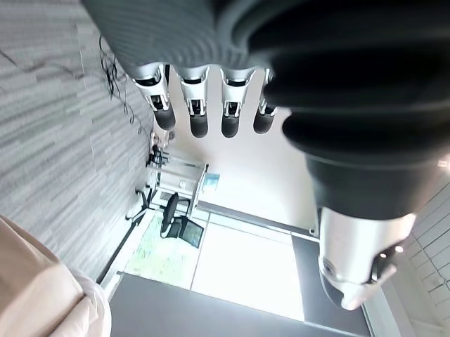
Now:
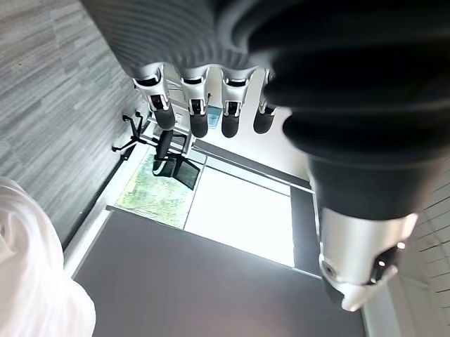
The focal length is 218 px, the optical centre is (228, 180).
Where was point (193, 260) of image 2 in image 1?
[201, 320]
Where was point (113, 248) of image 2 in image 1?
[125, 314]
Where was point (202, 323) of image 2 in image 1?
out of view
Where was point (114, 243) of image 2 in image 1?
[126, 309]
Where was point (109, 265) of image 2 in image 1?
[121, 331]
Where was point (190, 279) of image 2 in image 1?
out of view
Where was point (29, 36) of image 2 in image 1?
[77, 149]
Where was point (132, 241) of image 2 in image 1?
[142, 305]
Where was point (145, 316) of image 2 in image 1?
out of view
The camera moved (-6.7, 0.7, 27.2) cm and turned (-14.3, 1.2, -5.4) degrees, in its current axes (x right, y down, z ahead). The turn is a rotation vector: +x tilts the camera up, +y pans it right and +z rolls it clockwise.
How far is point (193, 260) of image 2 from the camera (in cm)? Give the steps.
In image 1: (201, 320)
Lens distortion: small
Without the rotation = (201, 320) rotated by (14.3, -1.2, 5.4) degrees = (190, 250)
Shift in y = 250 - 260 = -10 px
Pixels from centre = 250 - 180 = 70 px
Depth = (focal length * move down - pixels from centre * move ahead) / shift = (218 * 0.7 - 70 * 27.2) / (-10) = (152.6 - 1904) / (-10) = -1751.4 / (-10) = 175.1 cm
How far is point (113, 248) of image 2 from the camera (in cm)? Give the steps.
In image 1: (125, 314)
Lens distortion: small
Without the rotation = (125, 314) rotated by (14.3, -1.2, 5.4) degrees = (122, 240)
Shift in x = 122 - 113 = 9 px, too small to triangulate
Depth by eye: about 168.3 cm
